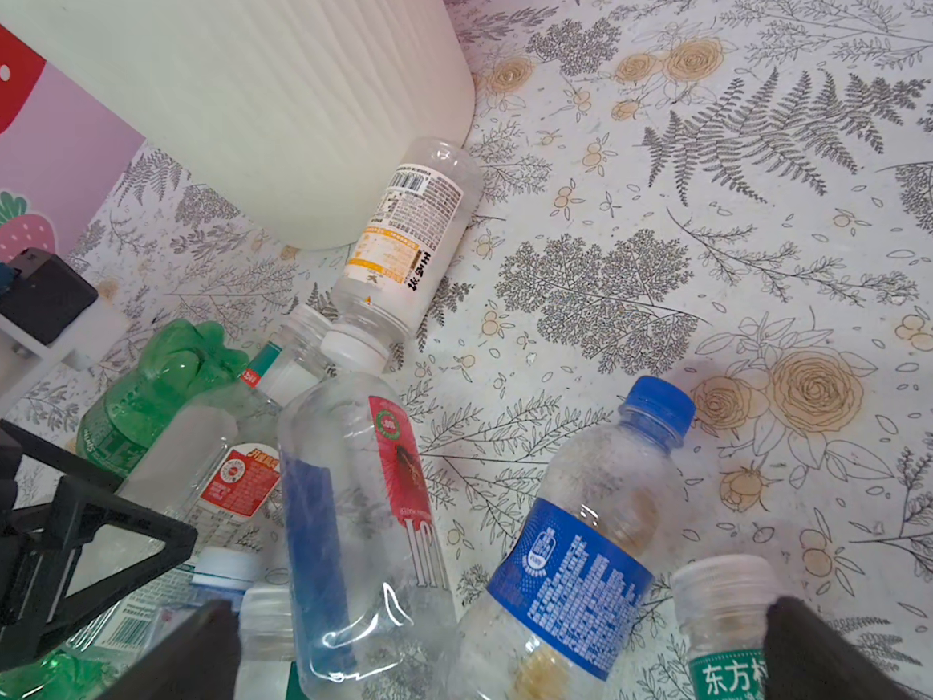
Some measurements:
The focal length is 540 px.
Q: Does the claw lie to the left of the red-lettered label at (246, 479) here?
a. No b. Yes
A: a
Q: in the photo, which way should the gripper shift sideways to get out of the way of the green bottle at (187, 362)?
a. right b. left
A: a
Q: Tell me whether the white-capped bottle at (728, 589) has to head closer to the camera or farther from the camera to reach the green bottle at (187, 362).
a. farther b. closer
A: a
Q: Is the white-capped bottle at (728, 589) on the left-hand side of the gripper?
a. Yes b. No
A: b
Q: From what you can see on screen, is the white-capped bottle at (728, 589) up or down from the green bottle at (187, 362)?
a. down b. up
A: a
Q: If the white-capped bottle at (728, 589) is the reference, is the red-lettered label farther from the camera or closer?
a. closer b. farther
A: b
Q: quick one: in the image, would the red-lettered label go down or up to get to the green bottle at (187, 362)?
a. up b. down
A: a
